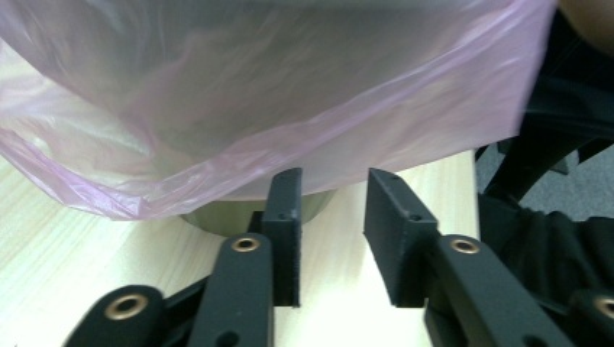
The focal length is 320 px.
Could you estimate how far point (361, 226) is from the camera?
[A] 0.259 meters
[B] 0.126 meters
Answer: [A] 0.259 meters
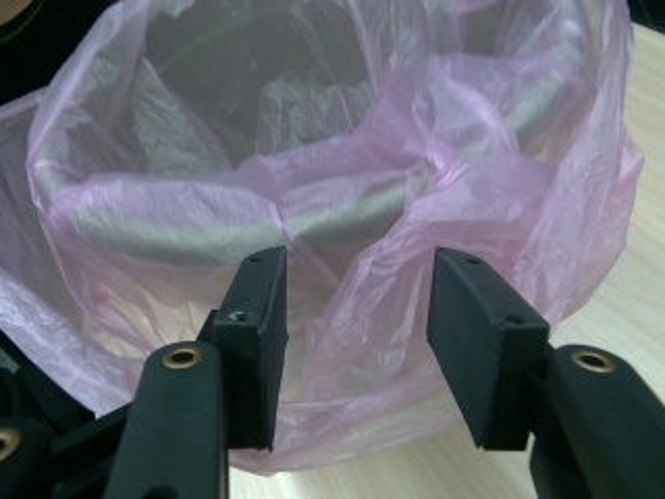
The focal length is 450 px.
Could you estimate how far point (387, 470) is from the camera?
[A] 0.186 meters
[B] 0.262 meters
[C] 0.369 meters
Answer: [B] 0.262 meters
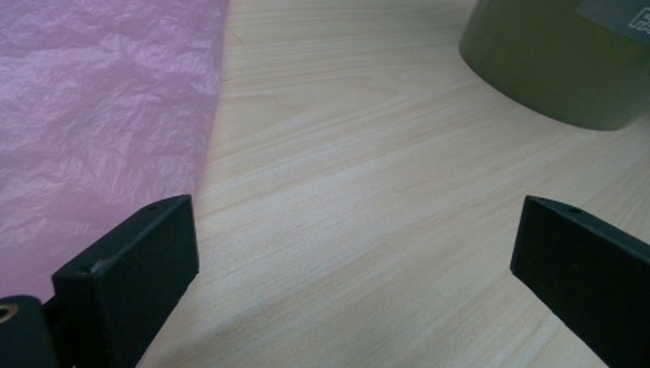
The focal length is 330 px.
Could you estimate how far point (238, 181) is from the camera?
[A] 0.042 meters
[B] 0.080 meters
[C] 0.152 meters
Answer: [C] 0.152 meters
